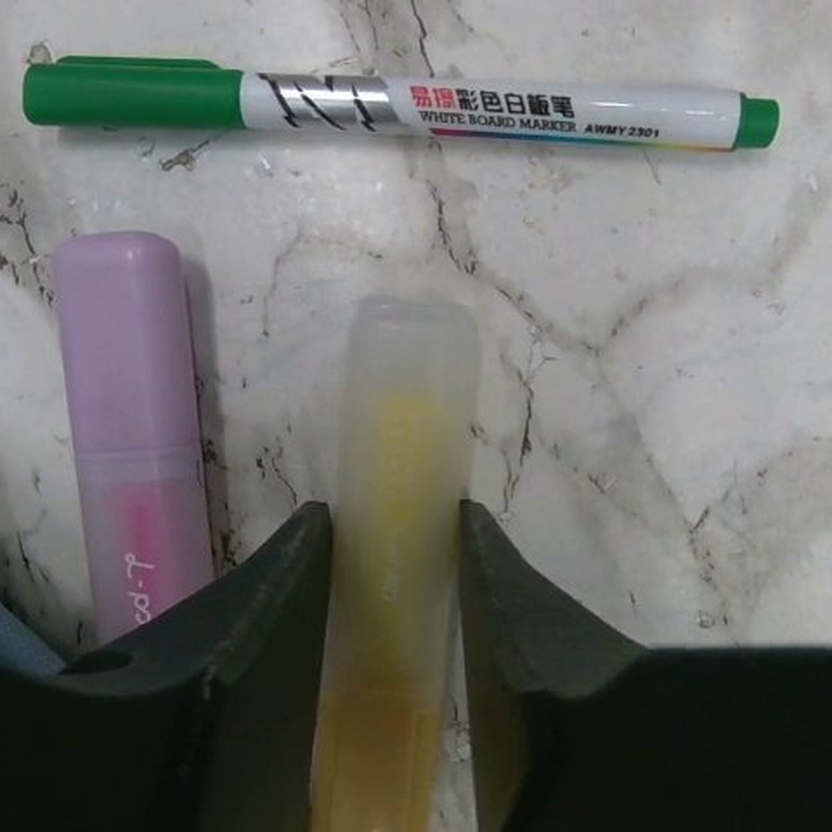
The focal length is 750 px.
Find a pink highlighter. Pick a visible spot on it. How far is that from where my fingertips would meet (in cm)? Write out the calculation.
Where the fingertips would meet: at (393, 519), depth: about 14.9 cm
Pink highlighter: at (118, 269), depth: about 13.6 cm
Forward = object depth - fingertip depth = 13.6 - 14.9 = -1.3 cm
Right of the fingertips: about -4.9 cm
Down from the fingertips: about -4.7 cm
Distance = sqrt(forward^2 + right^2 + down^2) = sqrt((-1.3)^2 + (-4.9)^2 + (-4.7)^2) = 6.9 cm
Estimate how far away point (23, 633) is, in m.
0.13
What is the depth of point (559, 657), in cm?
7.5
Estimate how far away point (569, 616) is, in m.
0.09
